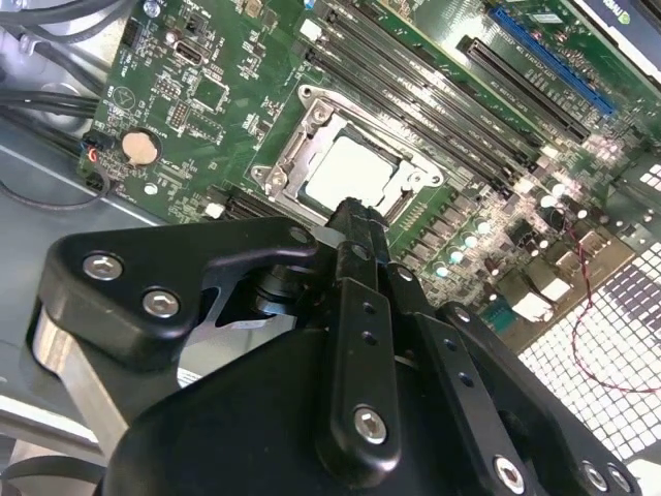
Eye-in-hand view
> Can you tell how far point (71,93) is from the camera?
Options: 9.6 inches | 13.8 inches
9.6 inches
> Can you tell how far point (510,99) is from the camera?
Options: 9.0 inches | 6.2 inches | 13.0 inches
9.0 inches
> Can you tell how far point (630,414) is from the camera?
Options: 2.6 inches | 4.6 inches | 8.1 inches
8.1 inches
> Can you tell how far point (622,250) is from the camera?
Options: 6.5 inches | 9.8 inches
9.8 inches
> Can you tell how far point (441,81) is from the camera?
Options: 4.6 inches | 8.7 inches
8.7 inches
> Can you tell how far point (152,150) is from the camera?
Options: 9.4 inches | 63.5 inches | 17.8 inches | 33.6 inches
9.4 inches
